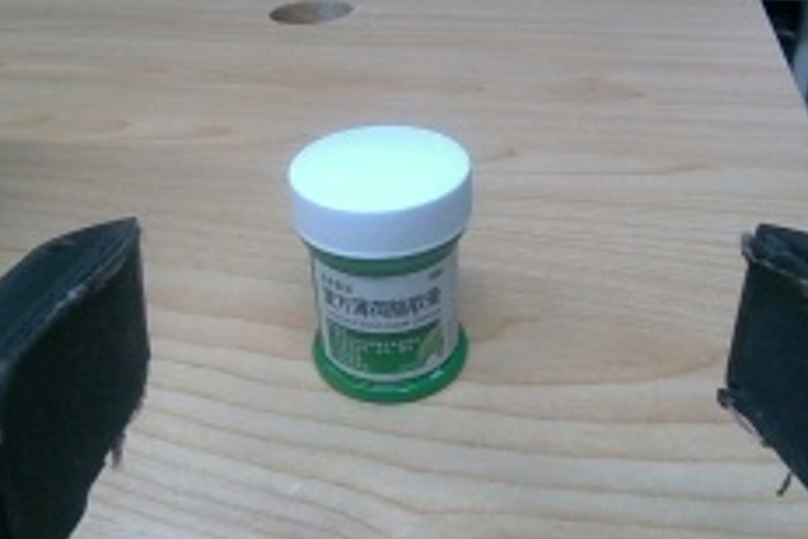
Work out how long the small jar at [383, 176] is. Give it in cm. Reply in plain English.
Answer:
The true length of the small jar at [383, 176], not its pixel size, is 6.5 centimetres.
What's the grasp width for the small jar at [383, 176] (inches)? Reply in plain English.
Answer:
The physical width of the small jar at [383, 176] comes out to 1.3 inches.
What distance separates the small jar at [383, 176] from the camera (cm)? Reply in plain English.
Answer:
The depth of the small jar at [383, 176] is 16.5 centimetres.
